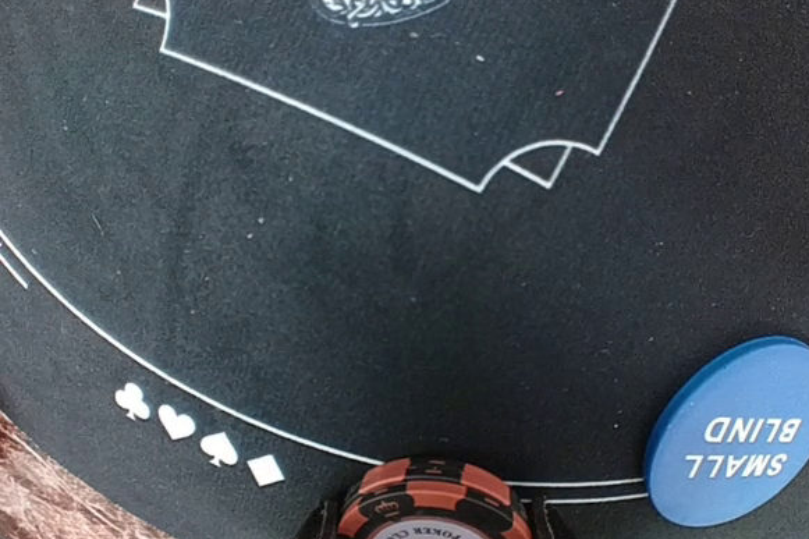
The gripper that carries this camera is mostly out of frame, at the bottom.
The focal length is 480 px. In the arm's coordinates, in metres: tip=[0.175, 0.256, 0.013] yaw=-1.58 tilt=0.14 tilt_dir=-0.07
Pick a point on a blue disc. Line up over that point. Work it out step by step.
Blue disc: pixel (744, 425)
Spot straight below the gripper: (434, 530)
Gap right in the image ≈ 0.065 m
Gap up in the image ≈ 0.026 m
Image right, in the arm's axes = (cos(yaw), sin(yaw)) = (cos(-1.58), sin(-1.58)) = (-0.009, -1.000)
Image up, in the arm's axes = (-sin(yaw), cos(yaw)) = (1.000, -0.009)
Move = gap right × image right + gap up × image up = 0.065 × (-0.009, -1.000) + 0.026 × (1.000, -0.009) = (0.025, -0.065) m
New position = tip + move = (0.175, 0.256) + (0.025, -0.065) = (0.200, 0.191) m
Distance to move = √(0.025² + (-0.065)²) = 0.070 m
Lined up before the move (within 0.02 m)? 0.070 ≥ 0.02, so no
